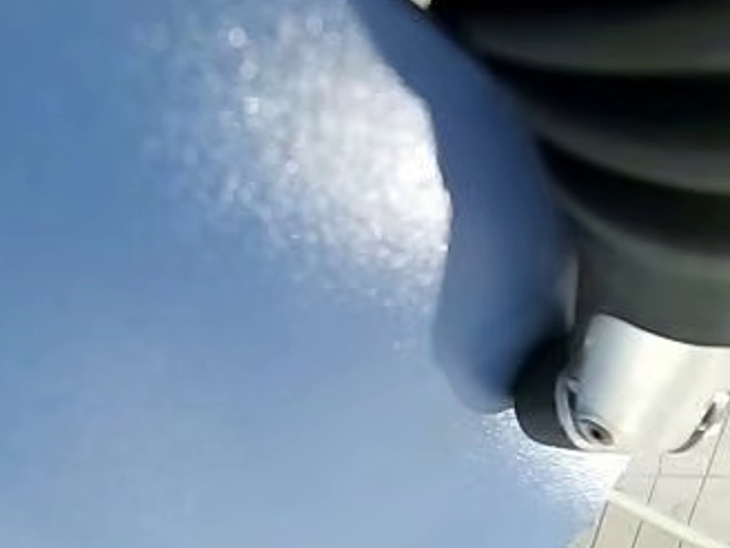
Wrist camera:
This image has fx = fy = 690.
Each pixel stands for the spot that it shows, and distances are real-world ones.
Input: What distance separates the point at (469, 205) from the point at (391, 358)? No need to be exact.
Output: 1 in
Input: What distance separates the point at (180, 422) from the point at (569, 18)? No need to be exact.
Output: 2 in
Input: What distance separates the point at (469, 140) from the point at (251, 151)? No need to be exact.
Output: 1 in
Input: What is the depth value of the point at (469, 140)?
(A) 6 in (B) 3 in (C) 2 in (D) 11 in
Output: B
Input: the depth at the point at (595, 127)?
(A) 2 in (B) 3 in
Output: B
